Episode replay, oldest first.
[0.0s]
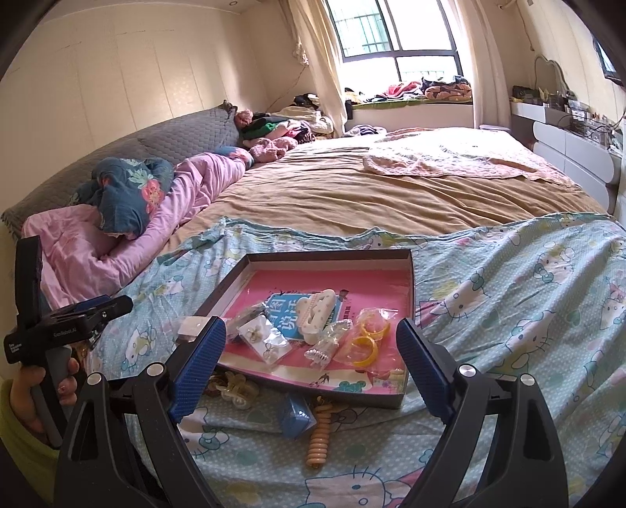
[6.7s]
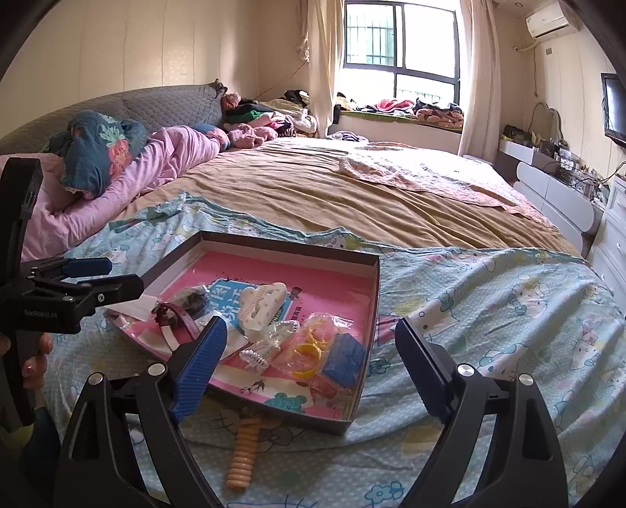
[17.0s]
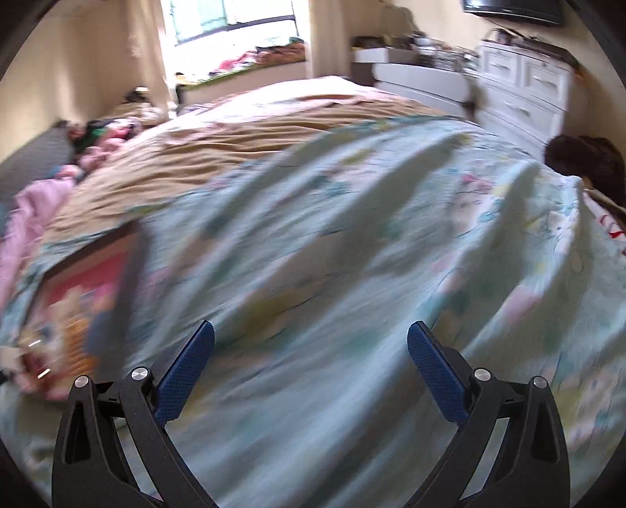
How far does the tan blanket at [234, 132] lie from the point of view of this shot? 0.529 m
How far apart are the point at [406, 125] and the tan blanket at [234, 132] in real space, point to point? 0.410 m
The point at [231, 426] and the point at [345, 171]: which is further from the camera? the point at [345, 171]
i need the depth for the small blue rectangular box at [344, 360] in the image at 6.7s 0.193 m
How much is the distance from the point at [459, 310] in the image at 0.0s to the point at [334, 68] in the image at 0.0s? 2.758 m
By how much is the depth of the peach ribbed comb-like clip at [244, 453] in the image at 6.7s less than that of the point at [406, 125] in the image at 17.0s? 0.251 m
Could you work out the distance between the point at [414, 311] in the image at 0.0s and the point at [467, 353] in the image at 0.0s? 0.085 m
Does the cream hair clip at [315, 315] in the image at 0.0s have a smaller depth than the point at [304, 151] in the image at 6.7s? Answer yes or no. yes
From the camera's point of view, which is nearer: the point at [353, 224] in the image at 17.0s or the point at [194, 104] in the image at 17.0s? the point at [353, 224] in the image at 17.0s
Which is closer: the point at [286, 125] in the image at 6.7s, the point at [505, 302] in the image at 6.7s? the point at [505, 302] in the image at 6.7s
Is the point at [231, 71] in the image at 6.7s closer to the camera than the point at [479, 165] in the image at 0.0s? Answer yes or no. no
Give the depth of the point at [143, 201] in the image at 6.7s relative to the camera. 0.688 m
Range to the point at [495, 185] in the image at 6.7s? 0.781 m
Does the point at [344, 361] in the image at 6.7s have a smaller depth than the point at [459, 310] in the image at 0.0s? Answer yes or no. yes
